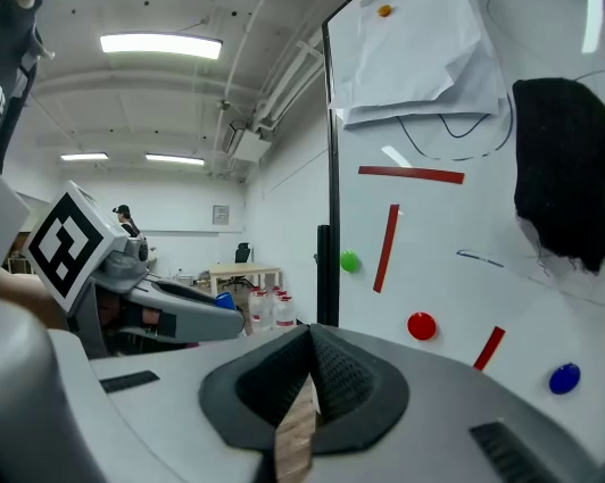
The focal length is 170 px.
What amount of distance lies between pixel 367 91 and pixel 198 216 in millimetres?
5260

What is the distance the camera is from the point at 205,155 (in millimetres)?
3675

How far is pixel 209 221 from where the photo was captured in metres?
4.610

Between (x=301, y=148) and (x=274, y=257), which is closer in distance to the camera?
(x=301, y=148)

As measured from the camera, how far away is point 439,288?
0.437 ft

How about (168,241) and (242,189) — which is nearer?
(168,241)

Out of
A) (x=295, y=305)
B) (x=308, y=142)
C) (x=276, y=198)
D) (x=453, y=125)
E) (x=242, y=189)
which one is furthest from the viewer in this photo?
(x=242, y=189)

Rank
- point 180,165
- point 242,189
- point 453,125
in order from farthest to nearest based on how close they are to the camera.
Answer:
point 242,189 → point 180,165 → point 453,125

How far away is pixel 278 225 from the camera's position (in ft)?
9.520

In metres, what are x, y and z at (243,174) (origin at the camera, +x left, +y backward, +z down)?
(1.798, -4.915, -2.045)

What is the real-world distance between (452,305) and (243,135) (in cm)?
324.7

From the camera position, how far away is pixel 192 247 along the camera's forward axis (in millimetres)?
4386

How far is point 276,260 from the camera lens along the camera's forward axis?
9.664ft

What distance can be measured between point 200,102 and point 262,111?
134.3 centimetres

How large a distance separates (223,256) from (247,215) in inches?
54.98

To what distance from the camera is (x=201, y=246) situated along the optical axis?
177.59 inches

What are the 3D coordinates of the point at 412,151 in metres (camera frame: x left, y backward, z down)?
(-0.118, -0.153, -0.098)

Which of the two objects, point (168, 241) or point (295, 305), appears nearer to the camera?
point (295, 305)

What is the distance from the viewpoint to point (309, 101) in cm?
207.7

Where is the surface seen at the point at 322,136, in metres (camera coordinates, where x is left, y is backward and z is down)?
(-0.232, -1.869, -1.264)

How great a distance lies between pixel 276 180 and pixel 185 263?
3504mm

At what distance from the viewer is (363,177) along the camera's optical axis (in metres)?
0.211

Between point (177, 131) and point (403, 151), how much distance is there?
173.39 inches
